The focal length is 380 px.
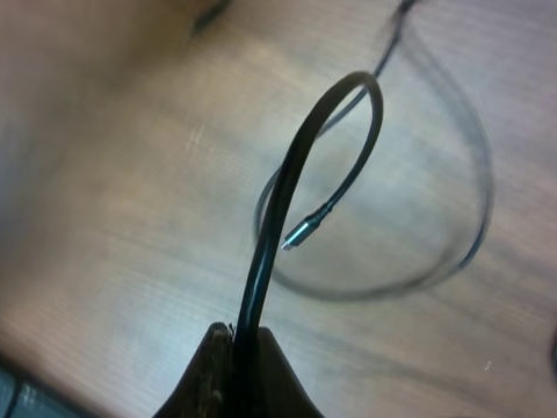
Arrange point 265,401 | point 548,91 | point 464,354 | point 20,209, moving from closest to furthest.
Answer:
point 265,401 < point 548,91 < point 464,354 < point 20,209

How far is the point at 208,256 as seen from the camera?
12.51 inches

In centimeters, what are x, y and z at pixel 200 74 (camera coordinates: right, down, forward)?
(-6.4, -11.0, 30.3)

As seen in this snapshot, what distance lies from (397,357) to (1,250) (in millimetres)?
376

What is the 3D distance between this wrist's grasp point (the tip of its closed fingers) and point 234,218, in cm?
22.0

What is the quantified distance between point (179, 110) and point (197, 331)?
191mm

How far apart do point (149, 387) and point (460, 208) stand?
12.07 inches

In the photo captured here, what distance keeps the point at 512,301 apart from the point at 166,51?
1.083 feet

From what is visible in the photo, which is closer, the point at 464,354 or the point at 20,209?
the point at 464,354

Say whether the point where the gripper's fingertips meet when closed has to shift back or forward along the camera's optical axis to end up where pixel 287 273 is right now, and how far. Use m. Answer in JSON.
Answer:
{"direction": "forward", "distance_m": 0.215}

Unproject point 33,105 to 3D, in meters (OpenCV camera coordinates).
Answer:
(-0.226, -0.096, 0.327)

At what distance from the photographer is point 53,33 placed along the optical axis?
317 mm

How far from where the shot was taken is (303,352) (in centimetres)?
31.5

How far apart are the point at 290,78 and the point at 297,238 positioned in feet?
0.413

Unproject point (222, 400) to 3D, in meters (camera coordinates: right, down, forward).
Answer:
(-0.009, 0.031, 0.060)

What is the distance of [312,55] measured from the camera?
0.289m

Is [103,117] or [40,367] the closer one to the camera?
[103,117]

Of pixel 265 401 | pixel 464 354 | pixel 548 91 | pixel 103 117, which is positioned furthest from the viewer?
pixel 103 117

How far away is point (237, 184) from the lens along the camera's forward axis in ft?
1.010

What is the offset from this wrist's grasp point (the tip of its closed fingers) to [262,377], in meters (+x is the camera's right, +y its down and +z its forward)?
(0.005, -0.005, -0.029)

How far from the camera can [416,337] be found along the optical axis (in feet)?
0.986

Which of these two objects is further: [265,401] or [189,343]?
[189,343]

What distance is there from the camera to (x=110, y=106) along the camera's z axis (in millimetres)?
317

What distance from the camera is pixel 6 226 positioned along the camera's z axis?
344 mm

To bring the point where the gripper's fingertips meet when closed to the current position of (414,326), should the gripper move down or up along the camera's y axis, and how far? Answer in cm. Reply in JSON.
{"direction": "down", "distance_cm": 5.7}

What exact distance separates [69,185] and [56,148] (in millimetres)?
36

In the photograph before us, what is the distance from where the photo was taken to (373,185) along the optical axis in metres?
0.293
